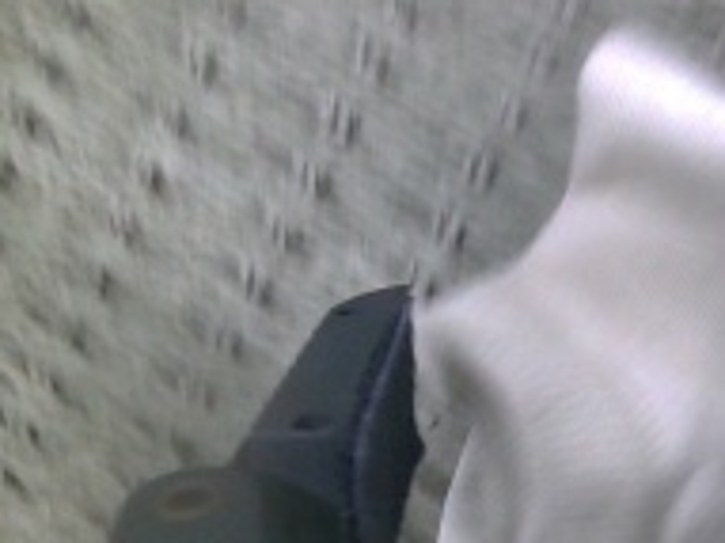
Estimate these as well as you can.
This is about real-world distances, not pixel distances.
**Question:** Measure how far pixel (658, 138) and pixel (222, 366) are from each other.
**Answer:** 3.3 inches

**Question:** How far does the camera sit from pixel (58, 370)?
**Answer:** 6.3 inches

**Question:** Along the viewing direction, how far away is pixel (244, 377)?
**Answer:** 5.8 inches

**Question:** Depth check: which is nearer the camera, pixel (658, 138) or pixel (563, 157)?
**Answer:** pixel (658, 138)

**Question:** Give me the range from the camera to pixel (370, 434).
**Answer:** 3.0 inches

**Question:** What's the distance from my viewpoint to pixel (366, 180)?
**Answer:** 5.5 inches

**Question:** depth from camera for pixel (222, 366)
**Answer:** 5.9 inches

